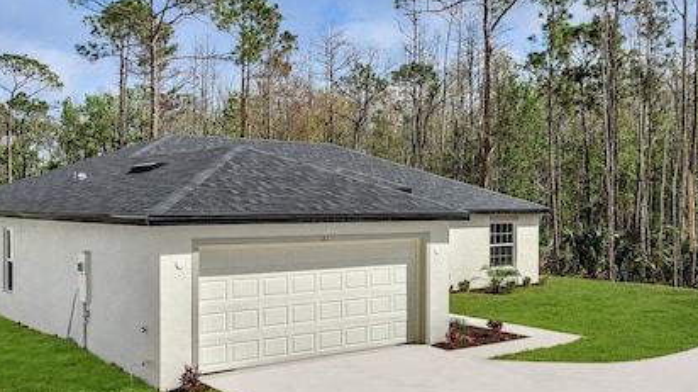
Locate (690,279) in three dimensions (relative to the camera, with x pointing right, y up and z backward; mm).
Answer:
(11839, -2884, -22224)

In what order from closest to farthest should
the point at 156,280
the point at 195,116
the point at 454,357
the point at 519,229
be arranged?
the point at 156,280 < the point at 454,357 < the point at 519,229 < the point at 195,116

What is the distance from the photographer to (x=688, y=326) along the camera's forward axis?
12932 millimetres

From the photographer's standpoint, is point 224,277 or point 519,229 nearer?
point 224,277

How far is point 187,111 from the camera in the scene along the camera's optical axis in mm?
42141

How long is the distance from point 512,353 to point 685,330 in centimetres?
452

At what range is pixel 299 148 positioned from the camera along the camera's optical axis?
20.7 m

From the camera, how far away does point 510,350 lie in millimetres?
10706

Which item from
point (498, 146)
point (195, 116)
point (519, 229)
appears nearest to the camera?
point (519, 229)

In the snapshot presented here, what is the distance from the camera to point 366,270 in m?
10.8

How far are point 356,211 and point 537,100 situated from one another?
27075 millimetres

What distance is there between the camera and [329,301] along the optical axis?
10421mm

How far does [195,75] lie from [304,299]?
1329 inches

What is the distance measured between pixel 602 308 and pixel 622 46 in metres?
15.9

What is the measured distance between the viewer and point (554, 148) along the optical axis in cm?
3383

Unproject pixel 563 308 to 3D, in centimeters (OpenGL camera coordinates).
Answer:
(505, -264, -1530)

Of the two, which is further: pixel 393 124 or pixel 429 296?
pixel 393 124

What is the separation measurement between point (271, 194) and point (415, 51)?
25948 mm

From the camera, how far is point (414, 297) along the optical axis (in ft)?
37.2

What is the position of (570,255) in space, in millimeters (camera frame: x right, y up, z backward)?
(8438, -2265, -24726)

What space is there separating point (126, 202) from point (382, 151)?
31965 millimetres

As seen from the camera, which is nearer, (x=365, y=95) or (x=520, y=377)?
(x=520, y=377)

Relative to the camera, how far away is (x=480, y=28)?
32611 mm
